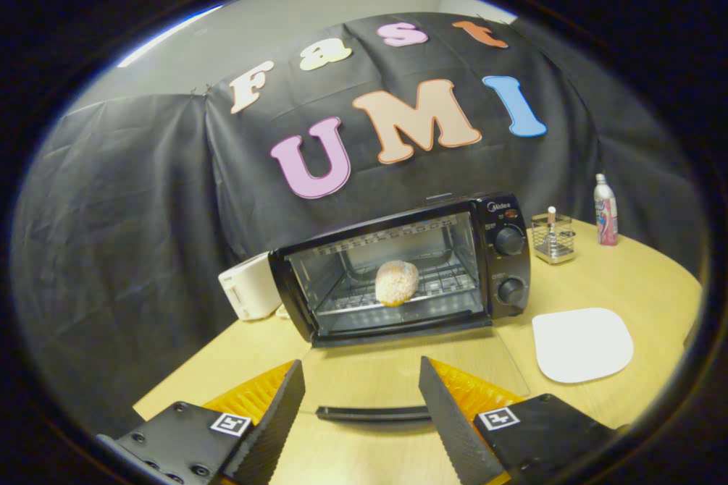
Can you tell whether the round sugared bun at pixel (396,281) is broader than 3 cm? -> yes
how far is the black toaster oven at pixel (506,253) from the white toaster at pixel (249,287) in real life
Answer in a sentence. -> The white toaster at pixel (249,287) and the black toaster oven at pixel (506,253) are 56.0 cm apart.
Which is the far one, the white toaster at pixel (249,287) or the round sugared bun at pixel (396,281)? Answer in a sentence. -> Out of the white toaster at pixel (249,287) and the round sugared bun at pixel (396,281), the one further from the camera is the white toaster.
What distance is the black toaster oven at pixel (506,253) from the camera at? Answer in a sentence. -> Judging by eye, the black toaster oven at pixel (506,253) is 23.9 cm from the camera.
